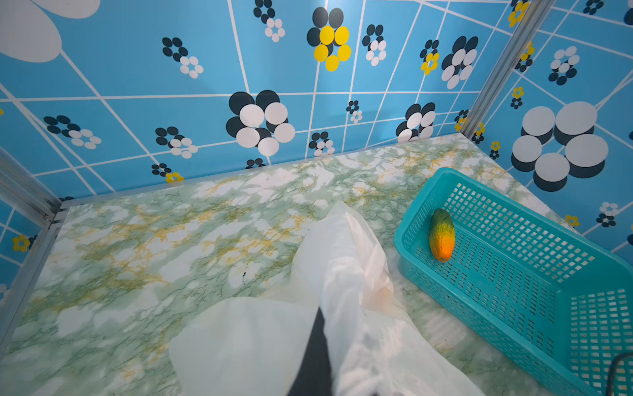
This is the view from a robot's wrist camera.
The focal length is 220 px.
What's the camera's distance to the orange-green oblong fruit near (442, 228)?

45.5 centimeters

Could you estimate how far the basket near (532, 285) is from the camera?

44.4 centimeters

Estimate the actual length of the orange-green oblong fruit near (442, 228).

10.8 centimeters

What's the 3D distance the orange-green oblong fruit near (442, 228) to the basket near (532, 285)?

20.4 centimeters

